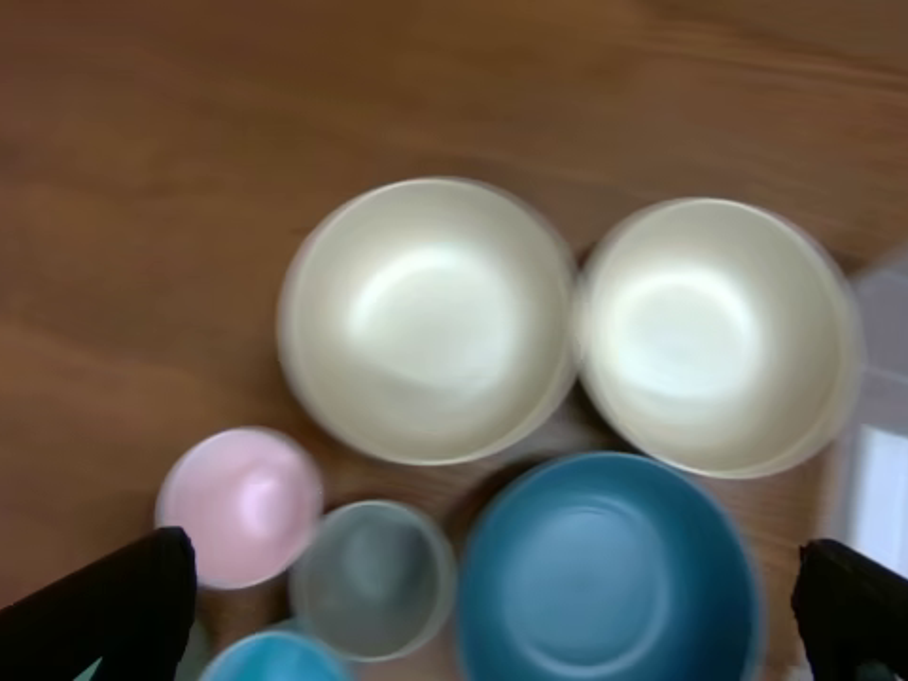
The lateral shift required before the jaws line up with the blue bowl at (608, 587) is 69 millimetres right.
Aligning the fingers with the blue bowl at (608, 587), as seen in the wrist camera, takes a vertical move of 242 millimetres down.
To be level with the blue bowl at (608, 587), the gripper must still advance 214 millimetres.
